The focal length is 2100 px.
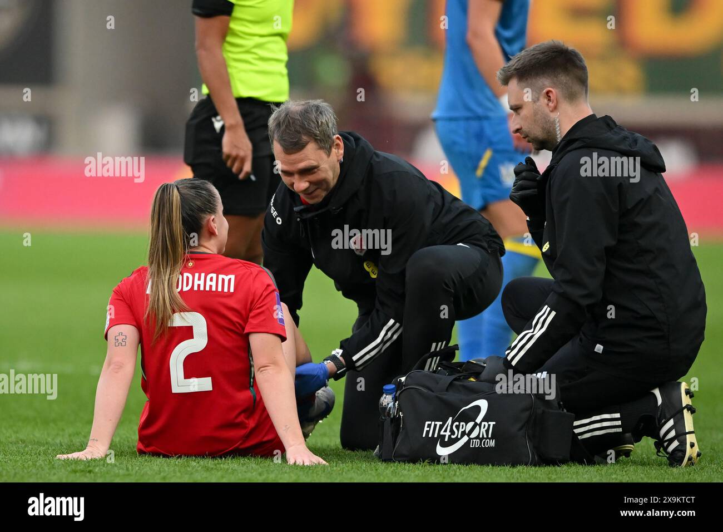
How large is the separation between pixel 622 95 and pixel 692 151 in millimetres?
2165

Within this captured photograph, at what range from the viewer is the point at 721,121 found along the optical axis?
4806 centimetres

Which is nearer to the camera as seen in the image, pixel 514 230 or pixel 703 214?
pixel 514 230

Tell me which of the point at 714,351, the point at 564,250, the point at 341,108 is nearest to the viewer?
the point at 564,250

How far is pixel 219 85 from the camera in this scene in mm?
10062

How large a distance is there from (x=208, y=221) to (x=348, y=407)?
6.17 ft

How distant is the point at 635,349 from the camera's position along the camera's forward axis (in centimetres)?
746

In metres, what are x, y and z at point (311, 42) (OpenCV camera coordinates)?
(-1.18, -5.25, 49.28)

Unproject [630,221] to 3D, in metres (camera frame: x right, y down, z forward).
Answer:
(0.94, -0.15, 7.30)

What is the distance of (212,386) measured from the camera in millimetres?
7207

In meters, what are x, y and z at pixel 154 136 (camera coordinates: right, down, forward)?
(-5.45, -3.41, 55.34)

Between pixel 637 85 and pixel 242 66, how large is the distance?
126 feet

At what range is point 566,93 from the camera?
301 inches

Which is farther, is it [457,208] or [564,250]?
[457,208]

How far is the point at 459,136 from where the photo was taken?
11062mm

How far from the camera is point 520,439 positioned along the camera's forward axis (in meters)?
7.08

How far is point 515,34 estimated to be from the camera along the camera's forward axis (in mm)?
11125

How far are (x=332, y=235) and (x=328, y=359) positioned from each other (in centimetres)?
55

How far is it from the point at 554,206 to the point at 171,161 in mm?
32788

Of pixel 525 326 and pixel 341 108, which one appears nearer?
pixel 525 326

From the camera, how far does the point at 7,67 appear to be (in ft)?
169
